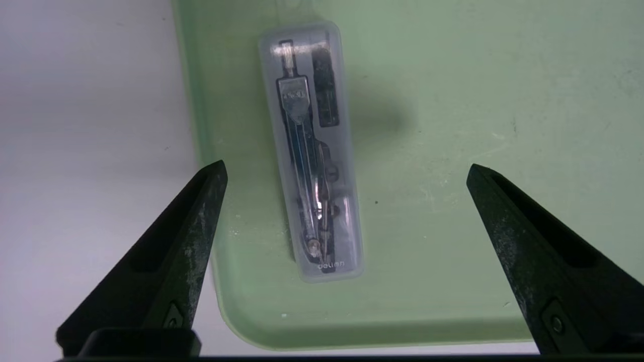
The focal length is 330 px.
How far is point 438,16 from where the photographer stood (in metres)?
0.148

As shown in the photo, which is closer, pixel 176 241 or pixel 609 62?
pixel 176 241

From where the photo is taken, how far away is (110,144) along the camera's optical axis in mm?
163

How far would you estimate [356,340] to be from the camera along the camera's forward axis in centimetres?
19.9

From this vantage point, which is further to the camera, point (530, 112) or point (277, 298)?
point (277, 298)

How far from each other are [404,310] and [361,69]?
142 mm

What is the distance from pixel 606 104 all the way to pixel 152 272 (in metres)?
0.210

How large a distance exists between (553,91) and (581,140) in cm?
3.2

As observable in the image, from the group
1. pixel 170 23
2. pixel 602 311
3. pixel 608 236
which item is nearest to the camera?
pixel 602 311

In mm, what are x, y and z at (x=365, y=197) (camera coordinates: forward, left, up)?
(174, -23, -8)

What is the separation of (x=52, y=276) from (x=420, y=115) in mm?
225

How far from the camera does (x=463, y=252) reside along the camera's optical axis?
185 mm

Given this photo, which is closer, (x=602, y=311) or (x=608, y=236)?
(x=602, y=311)

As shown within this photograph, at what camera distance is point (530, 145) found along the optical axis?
0.547 ft

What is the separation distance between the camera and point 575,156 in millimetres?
169

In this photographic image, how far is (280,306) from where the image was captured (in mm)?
194

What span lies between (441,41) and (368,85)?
0.039 m

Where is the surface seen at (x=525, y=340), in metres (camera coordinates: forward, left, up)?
(0.201, -0.128, -0.099)

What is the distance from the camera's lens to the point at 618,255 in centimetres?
18.7

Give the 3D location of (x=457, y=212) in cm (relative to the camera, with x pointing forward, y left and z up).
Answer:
(17.7, -7.4, -1.6)

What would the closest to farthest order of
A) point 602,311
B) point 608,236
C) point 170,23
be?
1. point 602,311
2. point 170,23
3. point 608,236

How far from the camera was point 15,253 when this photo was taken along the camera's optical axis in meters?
0.181

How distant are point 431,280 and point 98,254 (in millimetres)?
192
